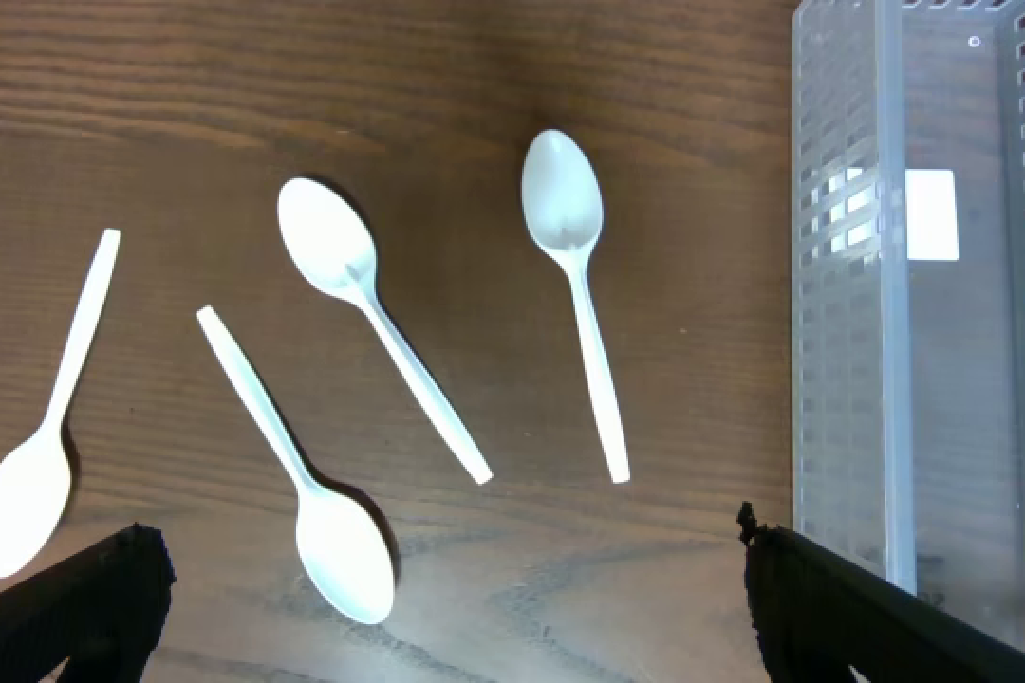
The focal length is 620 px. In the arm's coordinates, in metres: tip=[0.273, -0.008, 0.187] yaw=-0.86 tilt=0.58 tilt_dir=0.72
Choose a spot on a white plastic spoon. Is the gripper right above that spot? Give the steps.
White plastic spoon: pixel (562, 198)
Spot straight below the gripper: (452, 464)
Offset right in the image: about 0.052 m
Offset up in the image: about 0.126 m
Image right, in the arm's axes = (cos(yaw), sin(yaw)) = (cos(-0.86), sin(-0.86)) = (0.652, -0.758)
Image up, in the arm's axes = (-sin(yaw), cos(yaw)) = (0.758, 0.652)
Move = offset right * image right + offset up * image up = 0.052 * (0.652, -0.758) + 0.126 * (0.758, 0.652) = (0.129, 0.043) m
Target = tip + move = (0.273, -0.008) + (0.129, 0.043) = (0.402, 0.035) m
Distance to move = sqrt(0.129^2 + 0.043^2) = 0.136 m
Lined up (within 0.02 m)? 0.136 >= 0.02, so no
